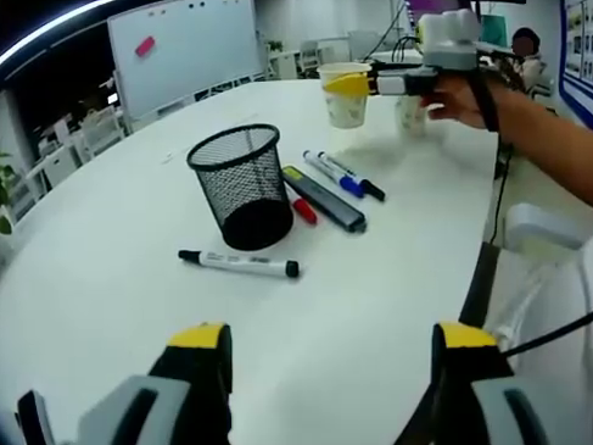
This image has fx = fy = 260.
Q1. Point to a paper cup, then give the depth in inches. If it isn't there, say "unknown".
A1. (347, 115), 12 inches

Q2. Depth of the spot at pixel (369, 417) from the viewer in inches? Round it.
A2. 5 inches.

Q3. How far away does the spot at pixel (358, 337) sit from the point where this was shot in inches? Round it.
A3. 7 inches.

